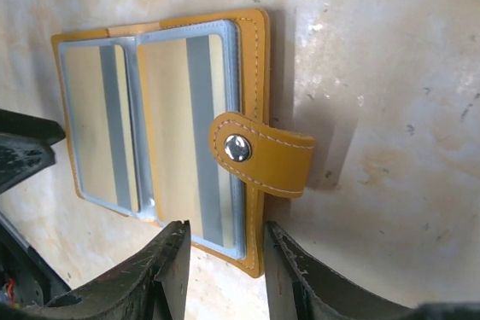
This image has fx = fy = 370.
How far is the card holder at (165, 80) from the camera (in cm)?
16.0
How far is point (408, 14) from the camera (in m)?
0.103
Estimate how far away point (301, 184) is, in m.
0.126
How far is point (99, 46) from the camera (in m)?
0.188
